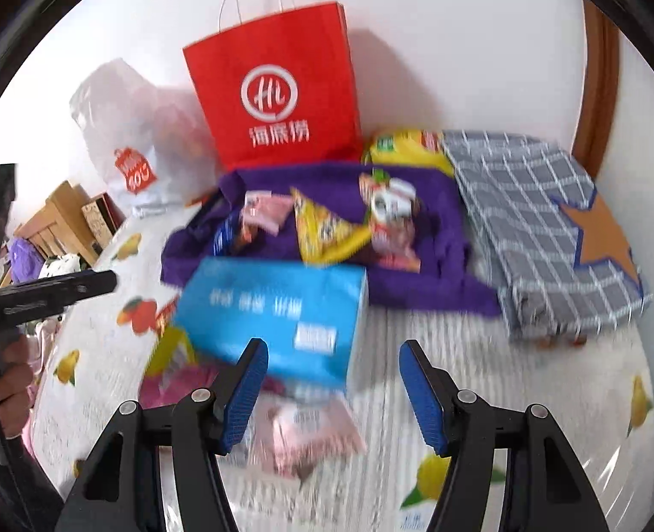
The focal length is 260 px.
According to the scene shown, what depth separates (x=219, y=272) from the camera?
21.2 centimetres

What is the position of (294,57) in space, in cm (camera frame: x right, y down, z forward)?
(-4.2, -26.3, 25.3)

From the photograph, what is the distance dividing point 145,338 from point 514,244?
16.09 inches

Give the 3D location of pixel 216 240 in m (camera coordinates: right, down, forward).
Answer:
(-0.136, -0.032, 0.304)

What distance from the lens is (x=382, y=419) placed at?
17.1 centimetres

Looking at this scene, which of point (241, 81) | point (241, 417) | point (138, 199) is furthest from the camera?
point (138, 199)

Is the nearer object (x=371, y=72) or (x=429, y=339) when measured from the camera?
(x=429, y=339)

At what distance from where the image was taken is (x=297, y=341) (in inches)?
6.41

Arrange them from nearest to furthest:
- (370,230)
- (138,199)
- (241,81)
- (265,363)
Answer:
(265,363) < (370,230) < (241,81) < (138,199)

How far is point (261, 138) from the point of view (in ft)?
1.18

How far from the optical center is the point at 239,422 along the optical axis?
0.241 ft

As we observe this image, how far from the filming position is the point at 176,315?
19.1cm

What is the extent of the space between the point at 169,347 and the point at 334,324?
0.390ft

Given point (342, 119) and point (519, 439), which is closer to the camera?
point (519, 439)

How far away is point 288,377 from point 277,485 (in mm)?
90

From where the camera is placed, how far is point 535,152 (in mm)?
292

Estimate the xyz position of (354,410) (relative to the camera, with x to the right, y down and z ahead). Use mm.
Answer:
(21, 110, 179)

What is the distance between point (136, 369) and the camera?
0.22 meters

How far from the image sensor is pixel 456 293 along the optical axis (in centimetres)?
20.3

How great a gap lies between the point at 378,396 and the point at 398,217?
15.5cm

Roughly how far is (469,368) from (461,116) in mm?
417

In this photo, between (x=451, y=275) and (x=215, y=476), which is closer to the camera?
(x=215, y=476)
